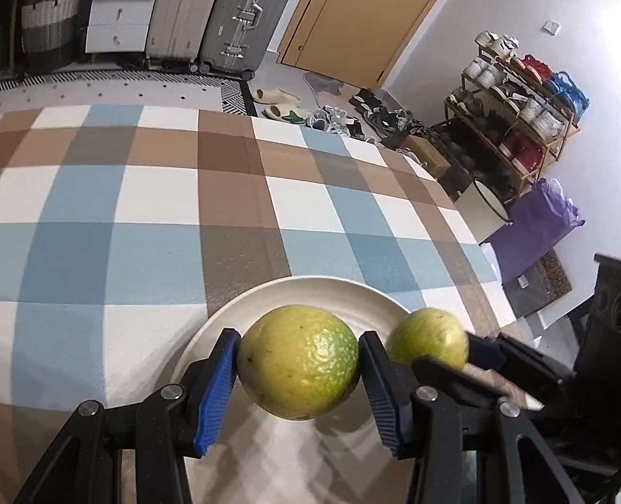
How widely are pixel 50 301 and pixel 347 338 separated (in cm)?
19.6

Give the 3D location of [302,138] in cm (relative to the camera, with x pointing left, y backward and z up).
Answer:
(1.1, -39.4, 16.1)

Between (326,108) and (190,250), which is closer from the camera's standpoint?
(190,250)

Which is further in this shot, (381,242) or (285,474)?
(381,242)

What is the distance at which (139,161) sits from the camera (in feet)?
0.807

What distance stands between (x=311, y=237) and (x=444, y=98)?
8.453 ft

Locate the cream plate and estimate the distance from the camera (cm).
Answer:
(298,499), 13.5 cm

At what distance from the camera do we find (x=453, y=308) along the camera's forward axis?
31.9cm

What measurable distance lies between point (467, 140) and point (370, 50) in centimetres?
150.8

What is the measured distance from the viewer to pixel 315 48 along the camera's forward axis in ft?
7.331

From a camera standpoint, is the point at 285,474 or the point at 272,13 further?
the point at 272,13

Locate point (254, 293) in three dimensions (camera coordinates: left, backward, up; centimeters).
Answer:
(3.6, -18.5, -2.6)

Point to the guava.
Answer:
(428, 336)

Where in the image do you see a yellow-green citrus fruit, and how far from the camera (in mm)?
(299, 361), 93 mm

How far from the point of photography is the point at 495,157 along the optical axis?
1.479 meters

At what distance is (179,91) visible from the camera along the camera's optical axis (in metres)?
1.285

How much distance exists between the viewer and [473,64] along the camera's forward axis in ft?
4.549

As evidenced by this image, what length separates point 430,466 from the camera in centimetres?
4.6

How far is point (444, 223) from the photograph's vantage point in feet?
1.430

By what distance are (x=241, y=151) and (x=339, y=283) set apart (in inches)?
7.84
